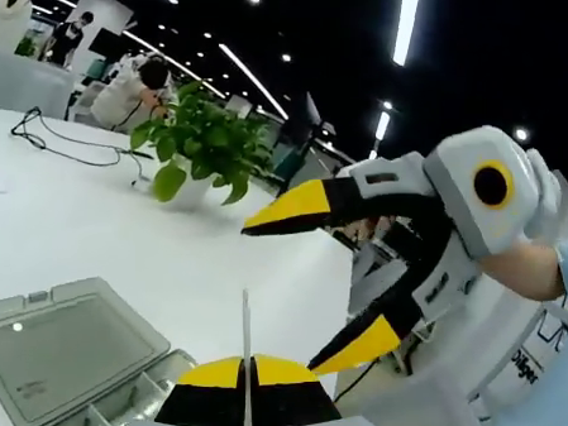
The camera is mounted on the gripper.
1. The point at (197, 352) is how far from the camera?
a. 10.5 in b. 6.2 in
a. 10.5 in
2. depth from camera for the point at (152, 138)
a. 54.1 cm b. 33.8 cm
a. 54.1 cm
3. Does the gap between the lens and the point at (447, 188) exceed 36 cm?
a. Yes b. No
b. No
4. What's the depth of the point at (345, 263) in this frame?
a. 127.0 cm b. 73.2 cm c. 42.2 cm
a. 127.0 cm
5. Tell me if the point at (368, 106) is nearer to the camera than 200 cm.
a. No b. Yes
a. No
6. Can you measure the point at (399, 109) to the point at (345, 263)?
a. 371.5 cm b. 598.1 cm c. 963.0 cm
a. 371.5 cm
